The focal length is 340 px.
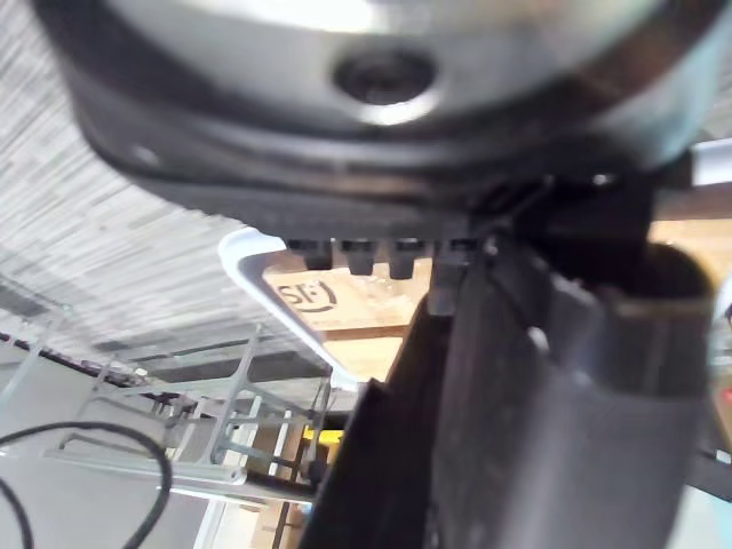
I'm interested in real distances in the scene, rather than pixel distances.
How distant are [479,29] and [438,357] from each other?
177 millimetres

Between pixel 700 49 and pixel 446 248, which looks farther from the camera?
pixel 446 248

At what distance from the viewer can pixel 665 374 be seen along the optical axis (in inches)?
1.48

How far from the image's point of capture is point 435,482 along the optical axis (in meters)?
0.078

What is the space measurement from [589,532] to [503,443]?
14 mm

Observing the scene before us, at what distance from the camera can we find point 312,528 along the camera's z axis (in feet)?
0.533

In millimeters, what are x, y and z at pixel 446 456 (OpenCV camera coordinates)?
(13, 33, 70)

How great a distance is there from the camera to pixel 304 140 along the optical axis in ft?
0.163

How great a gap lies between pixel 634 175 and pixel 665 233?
0.981ft

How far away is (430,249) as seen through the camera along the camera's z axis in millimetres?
103

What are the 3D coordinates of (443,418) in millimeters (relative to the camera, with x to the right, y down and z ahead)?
(14, 27, 75)

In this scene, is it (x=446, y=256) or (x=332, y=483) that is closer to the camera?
(x=446, y=256)

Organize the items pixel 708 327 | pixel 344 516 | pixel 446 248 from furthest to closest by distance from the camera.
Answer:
pixel 344 516 > pixel 446 248 > pixel 708 327

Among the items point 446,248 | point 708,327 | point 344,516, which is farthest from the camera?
point 344,516

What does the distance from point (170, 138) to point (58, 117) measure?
60.04 inches

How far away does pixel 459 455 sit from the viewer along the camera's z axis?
0.064 m

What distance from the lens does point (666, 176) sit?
54 mm

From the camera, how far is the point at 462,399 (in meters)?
0.064

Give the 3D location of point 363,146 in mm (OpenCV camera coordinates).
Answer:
(-3, -22, 50)

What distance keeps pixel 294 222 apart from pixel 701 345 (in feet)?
0.224

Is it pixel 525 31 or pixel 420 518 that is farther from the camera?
pixel 420 518

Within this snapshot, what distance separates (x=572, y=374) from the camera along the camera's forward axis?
41mm

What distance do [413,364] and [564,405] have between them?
16.0 cm
